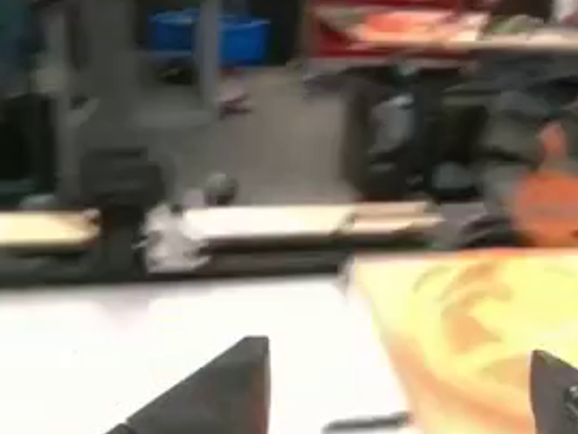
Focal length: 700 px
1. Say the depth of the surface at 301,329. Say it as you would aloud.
sixty-four centimetres
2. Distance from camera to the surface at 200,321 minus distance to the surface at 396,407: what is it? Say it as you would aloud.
ten centimetres
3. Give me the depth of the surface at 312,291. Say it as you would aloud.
seventy centimetres
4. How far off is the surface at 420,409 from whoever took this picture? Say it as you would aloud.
thirty-two centimetres
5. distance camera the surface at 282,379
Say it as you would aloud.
fifty-seven centimetres
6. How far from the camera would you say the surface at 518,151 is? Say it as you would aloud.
three hundred twenty-three centimetres
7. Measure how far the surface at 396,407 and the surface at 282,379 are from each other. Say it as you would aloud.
ten centimetres
